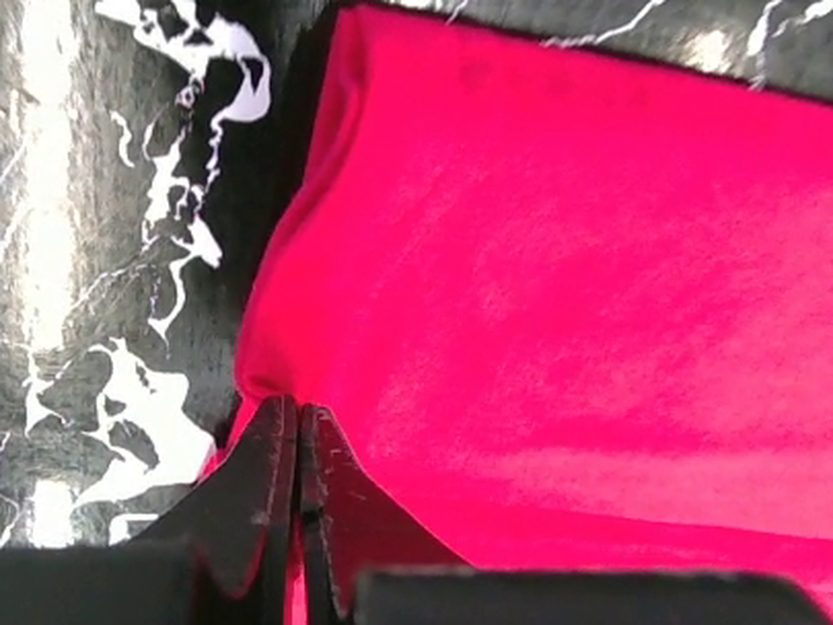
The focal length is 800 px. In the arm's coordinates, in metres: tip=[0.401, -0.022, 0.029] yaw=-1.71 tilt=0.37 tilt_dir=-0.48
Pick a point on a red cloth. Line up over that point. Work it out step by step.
Red cloth: pixel (622, 313)
Where the gripper would land: (295, 389)
Offset right in the image ≈ 0.066 m
Offset up in the image ≈ 0.012 m
Image right, in the arm's axes = (cos(yaw), sin(yaw)) = (cos(-1.71), sin(-1.71)) = (-0.139, -0.990)
Image up, in the arm's axes = (-sin(yaw), cos(yaw)) = (0.990, -0.139)
Move = offset right × image right + offset up × image up = 0.066 × (-0.139, -0.990) + 0.012 × (0.990, -0.139) = (0.003, -0.067) m
Target = tip + move = (0.401, -0.022) + (0.003, -0.067) = (0.404, -0.089) m
Distance to move = √(0.003² + (-0.067)²) = 0.067 m
Lined up to begin with (within 0.02 m)? 0.067 ≥ 0.02, so no
